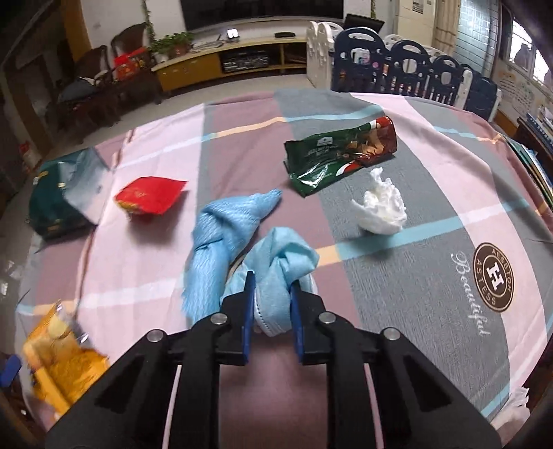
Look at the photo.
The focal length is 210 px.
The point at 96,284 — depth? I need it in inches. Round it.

The point at 96,284 sits 6 inches from the camera.

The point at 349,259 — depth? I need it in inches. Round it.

The point at 349,259 sits 6 inches from the camera.

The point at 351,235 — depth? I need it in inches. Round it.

The point at 351,235 sits 7 inches from the camera.

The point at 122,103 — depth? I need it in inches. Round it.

The point at 122,103 sits 69 inches from the camera.

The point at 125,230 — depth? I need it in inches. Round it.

The point at 125,230 sits 7 inches from the camera.

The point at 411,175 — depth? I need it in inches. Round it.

The point at 411,175 sits 8 inches from the camera.

